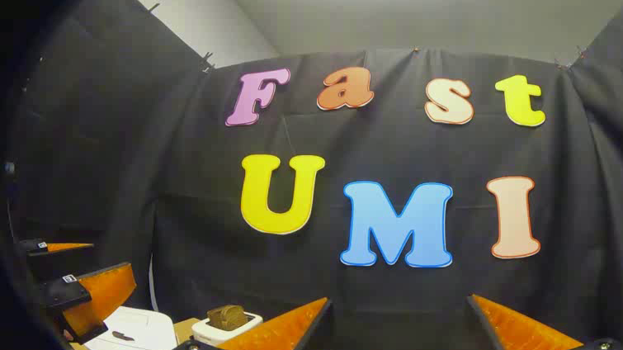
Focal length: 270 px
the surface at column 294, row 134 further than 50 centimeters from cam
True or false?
True

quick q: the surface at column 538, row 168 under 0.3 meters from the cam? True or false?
False

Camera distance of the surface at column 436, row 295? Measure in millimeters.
I'd estimate 646 millimeters.

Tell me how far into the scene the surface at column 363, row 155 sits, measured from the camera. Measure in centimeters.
The camera is 88.0 centimeters from the surface at column 363, row 155.

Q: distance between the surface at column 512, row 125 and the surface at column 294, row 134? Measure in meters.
I get 0.826 meters.

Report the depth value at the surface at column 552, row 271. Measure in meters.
It's 0.519 meters away.

